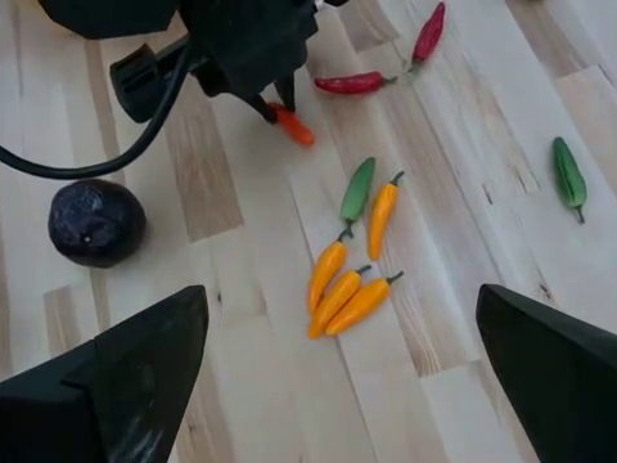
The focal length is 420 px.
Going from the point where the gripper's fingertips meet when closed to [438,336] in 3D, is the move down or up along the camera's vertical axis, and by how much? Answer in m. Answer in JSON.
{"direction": "down", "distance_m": 0.053}

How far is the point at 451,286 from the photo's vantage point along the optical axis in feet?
0.965

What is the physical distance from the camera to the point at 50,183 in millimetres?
364

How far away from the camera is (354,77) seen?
1.111 feet

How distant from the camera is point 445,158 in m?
0.320

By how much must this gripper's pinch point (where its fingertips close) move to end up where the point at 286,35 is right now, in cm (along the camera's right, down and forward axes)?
(-2.2, -12.6, 11.9)

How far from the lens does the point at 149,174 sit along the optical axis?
0.352 metres

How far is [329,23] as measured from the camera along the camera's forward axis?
0.367 meters

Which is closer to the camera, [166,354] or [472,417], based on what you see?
[166,354]

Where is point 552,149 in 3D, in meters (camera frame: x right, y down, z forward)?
(0.181, -0.061, 0.310)

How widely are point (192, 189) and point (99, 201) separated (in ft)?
0.240

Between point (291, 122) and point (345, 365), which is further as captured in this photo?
point (291, 122)

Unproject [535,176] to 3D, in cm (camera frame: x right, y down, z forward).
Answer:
(16.6, -4.0, 30.6)

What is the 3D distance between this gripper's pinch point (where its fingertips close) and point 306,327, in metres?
0.198

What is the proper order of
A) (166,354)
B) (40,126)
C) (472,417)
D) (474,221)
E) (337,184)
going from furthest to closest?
(40,126) > (337,184) > (474,221) > (472,417) > (166,354)

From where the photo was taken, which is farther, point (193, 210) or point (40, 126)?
point (40, 126)

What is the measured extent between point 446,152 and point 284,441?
0.240m

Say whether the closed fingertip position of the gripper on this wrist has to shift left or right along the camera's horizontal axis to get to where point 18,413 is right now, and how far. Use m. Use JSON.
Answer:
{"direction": "left", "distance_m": 0.042}

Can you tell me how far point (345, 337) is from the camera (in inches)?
11.62

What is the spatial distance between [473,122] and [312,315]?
19.2 centimetres

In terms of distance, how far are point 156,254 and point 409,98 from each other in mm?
238

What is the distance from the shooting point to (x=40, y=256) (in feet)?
1.135

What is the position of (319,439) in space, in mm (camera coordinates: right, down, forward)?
(7, 140, 280)

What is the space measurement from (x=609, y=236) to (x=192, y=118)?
0.333 m

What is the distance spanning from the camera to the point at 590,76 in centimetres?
32.1

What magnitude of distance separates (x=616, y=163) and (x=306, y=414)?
28.4 centimetres

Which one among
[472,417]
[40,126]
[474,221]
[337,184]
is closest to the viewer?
[472,417]
